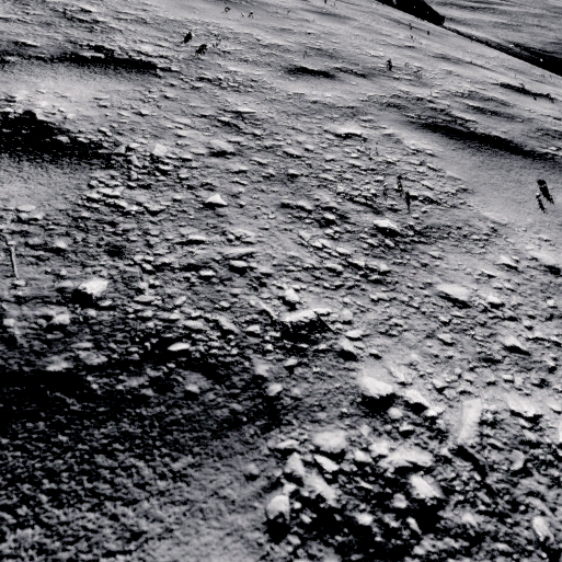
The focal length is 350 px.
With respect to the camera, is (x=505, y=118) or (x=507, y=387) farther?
(x=505, y=118)

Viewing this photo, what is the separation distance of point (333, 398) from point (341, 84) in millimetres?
2432

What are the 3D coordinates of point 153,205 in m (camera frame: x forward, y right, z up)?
(1.18, -0.41, 0.25)

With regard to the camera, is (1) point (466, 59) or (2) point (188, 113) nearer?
(2) point (188, 113)

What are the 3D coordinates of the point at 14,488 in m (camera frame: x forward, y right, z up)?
(0.61, -0.42, -0.33)

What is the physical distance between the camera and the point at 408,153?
69.9 inches

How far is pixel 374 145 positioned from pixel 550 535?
1666 millimetres

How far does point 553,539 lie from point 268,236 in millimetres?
976

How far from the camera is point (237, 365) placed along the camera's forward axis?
2.64ft

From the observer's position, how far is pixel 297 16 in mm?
4239

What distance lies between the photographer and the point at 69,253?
38.9 inches

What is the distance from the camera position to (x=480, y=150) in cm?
196

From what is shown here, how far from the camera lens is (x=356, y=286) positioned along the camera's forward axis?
1.03 m

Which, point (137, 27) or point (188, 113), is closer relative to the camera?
point (188, 113)

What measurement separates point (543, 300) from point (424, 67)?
10.5 feet

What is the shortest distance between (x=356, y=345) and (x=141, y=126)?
1.36m

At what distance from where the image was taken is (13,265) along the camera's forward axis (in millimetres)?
935

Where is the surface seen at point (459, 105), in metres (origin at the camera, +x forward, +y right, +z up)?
(2.57, 1.39, 1.36)

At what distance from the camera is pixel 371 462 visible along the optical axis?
0.69 m

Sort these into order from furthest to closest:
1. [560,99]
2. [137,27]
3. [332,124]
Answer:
[560,99] > [137,27] > [332,124]

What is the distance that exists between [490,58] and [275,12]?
151 inches

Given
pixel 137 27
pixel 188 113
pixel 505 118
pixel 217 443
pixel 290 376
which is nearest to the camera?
pixel 217 443

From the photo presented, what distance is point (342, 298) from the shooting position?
988 mm
